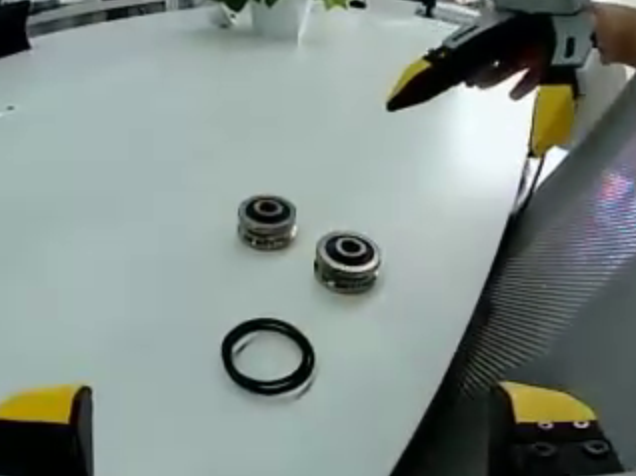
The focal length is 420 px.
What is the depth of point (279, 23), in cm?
91.1
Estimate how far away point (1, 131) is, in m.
0.411
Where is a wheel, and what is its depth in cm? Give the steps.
Pixel: (349, 263)
Edges: (315, 264), (381, 264)
Apparent span = 381 - 315 = 66 px
True span ≈ 4.1 cm
Depth = focal length × true span / apparent span = 420 × 4.1 / 66 = 26.1 cm
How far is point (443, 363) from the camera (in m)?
0.213
